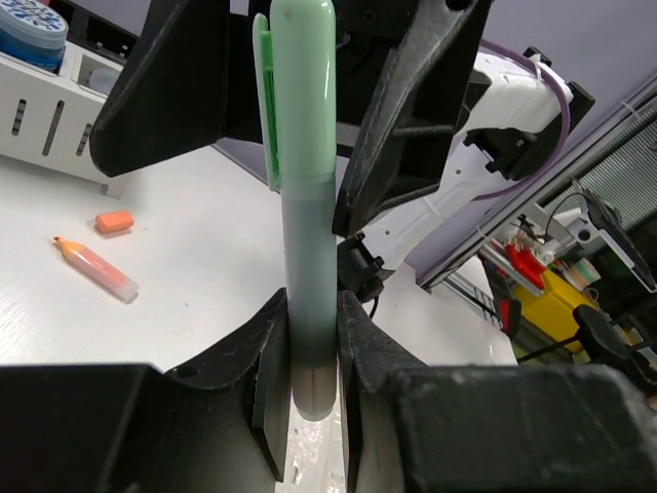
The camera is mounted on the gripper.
The camera sees point x=369, y=91 at a depth of 177 millimetres.
The real-world distance between point x=418, y=338 and point x=635, y=117 is approximately 550 millimetres.
Seen from the camera, point x=635, y=117 lies at a depth of 697 millimetres.
Point x=93, y=76 is at a depth of 461 millimetres.
How much farther point x=418, y=338 is than point x=109, y=213 from the camera: 261 millimetres.
As for point x=618, y=358 and point x=290, y=138, the farther away is point x=618, y=358.
The distance separating point x=290, y=138 and point x=369, y=91 is roughly 100 millimetres.
In the real scene, point x=109, y=213 and point x=93, y=76 are separated by 163 millimetres, point to point.
